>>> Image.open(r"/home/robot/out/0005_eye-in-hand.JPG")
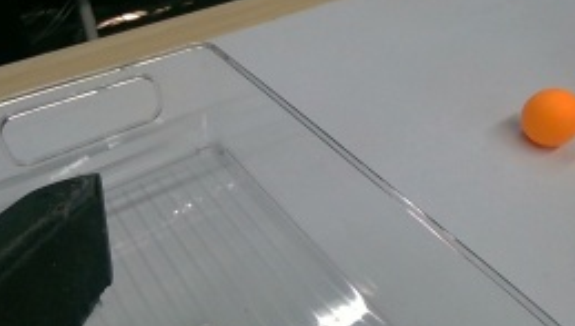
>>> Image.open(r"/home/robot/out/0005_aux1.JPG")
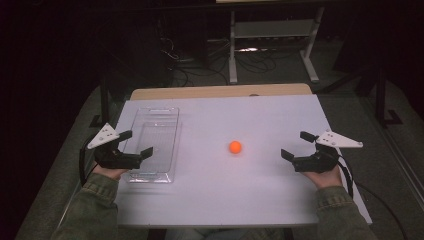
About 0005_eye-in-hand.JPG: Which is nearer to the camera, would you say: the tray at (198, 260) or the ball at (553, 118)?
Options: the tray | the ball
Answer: the tray
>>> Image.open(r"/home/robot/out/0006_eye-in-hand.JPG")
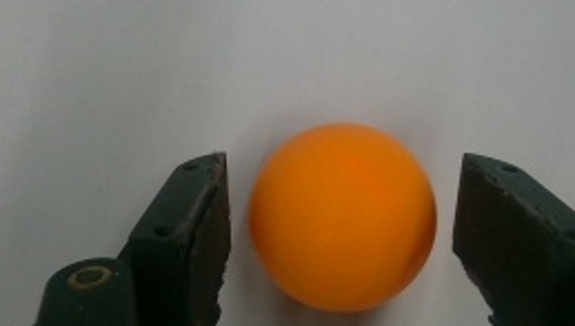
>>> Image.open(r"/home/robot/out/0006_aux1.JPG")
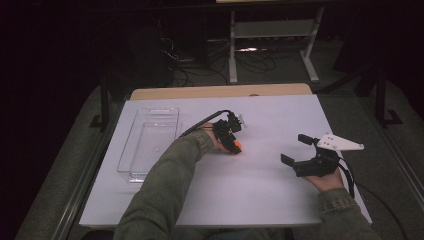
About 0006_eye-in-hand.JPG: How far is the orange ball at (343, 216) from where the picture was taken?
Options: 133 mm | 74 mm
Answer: 74 mm
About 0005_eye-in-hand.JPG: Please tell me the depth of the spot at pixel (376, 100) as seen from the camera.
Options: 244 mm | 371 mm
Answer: 371 mm
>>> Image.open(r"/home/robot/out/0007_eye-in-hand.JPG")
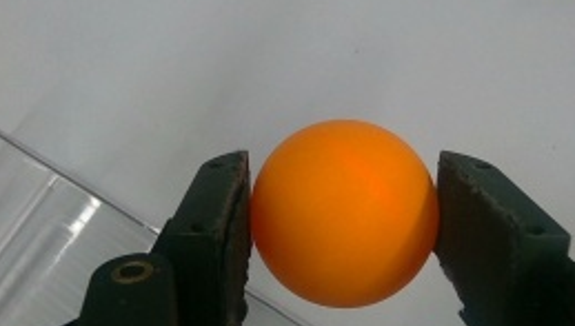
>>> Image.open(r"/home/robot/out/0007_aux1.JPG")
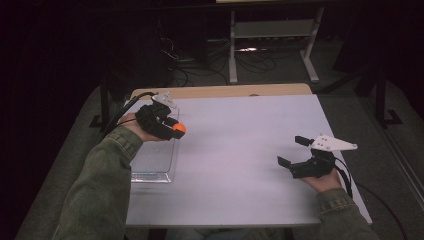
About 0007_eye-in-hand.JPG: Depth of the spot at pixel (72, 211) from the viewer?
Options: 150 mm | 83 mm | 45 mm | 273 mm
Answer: 273 mm
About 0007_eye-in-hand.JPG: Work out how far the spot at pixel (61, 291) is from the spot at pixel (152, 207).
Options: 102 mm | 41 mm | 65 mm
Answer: 65 mm
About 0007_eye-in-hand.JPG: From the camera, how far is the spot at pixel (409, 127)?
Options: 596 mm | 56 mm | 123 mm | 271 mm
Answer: 271 mm
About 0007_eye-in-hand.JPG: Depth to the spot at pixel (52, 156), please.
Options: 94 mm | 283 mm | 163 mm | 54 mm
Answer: 283 mm
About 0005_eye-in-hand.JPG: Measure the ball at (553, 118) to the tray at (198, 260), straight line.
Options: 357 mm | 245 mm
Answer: 245 mm
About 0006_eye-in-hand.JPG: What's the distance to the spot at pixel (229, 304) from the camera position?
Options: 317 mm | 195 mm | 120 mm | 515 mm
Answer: 120 mm
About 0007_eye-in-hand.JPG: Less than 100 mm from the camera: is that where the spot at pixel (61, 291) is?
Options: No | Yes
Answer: No
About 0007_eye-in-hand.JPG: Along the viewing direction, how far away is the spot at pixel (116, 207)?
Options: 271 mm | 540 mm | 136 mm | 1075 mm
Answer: 271 mm
